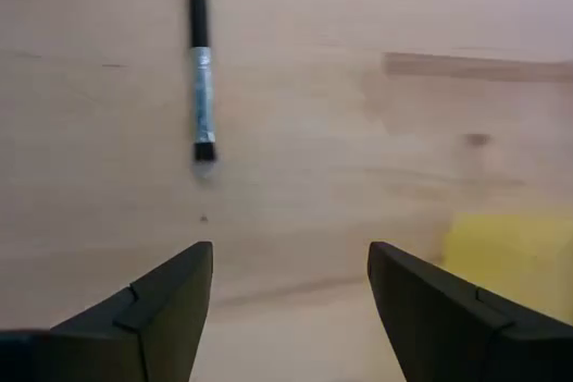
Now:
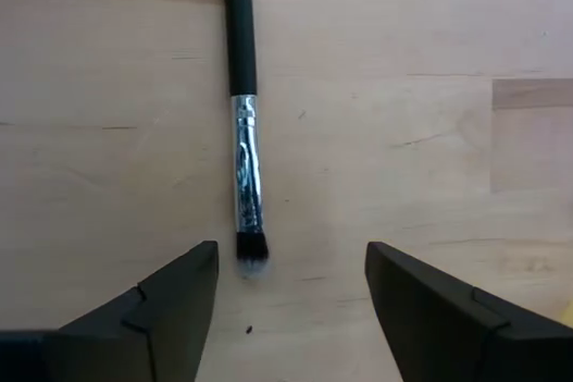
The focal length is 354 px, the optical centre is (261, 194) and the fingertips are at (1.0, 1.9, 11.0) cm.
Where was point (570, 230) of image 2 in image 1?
[448, 168]
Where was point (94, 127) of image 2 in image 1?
[98, 65]
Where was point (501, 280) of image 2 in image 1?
[397, 202]
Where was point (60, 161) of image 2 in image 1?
[75, 86]
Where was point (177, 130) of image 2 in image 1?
[154, 70]
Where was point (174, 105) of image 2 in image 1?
[153, 52]
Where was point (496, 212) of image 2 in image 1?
[391, 150]
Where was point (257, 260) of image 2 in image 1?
[208, 161]
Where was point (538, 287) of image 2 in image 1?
[426, 210]
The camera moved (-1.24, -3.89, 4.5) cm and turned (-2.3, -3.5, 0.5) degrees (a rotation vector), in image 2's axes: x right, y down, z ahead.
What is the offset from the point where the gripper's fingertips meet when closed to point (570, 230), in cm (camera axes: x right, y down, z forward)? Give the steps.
Same point in image 1: (448, 168)
Lens distortion: small
Without the rotation = (448, 168) rotated by (2.3, 3.5, -0.5) degrees = (477, 151)
Shift in x = 477 − 570 = -93 px
Pixels from centre = 477 − 261 = 216 px
Depth = (focal length × move right − pixels from centre × move ahead) / shift = (354 × (-1.24) − 216 × 4.5) / (-93) = (-438.96 − 972) / (-93) = -1410.96 / (-93) = 15.2 cm
Right of the camera ≈ 13.5 cm
Down from the camera ≈ 1.6 cm
From the fingertips = (right, down, depth) − fingertips = (13.5, 1.6, 15.2) − (1.0, 1.9, 11.0) = (12.5, -0.3, 4.2) cm
Between the fingers? no
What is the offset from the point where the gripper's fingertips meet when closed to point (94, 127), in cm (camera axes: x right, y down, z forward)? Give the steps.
Same point in image 1: (98, 65)
Lens distortion: small
Without the rotation = (98, 65) rotated by (2.3, 3.5, -0.5) degrees = (120, 54)
Shift in y = 54 − 127 = -73 px
Pixels from centre = 54 − 194 = -140 px
Depth = (focal length × move down − pixels from centre × move ahead) / shift = (354 × (-3.89) − (-140) × 4.5) / (-73) = (-1377.06 − (-630)) / (-73) = -747.06 / (-73) = 10.2 cm
Right of the camera = (x − centre x) × depth / focal length = (94 − 261) × 10.2 / 354 = -4.8 cm
Down from the camera = (y − centre y) × depth / focal length = (127 − 194) × 10.2 / 354 = -1.9 cm
From the fingertips = (right, down, depth) − fingertips = (-4.8, -1.9, 10.2) − (1.0, 1.9, 11.0) = (-5.8, -3.8, -0.8) cm
Between the fingers? no
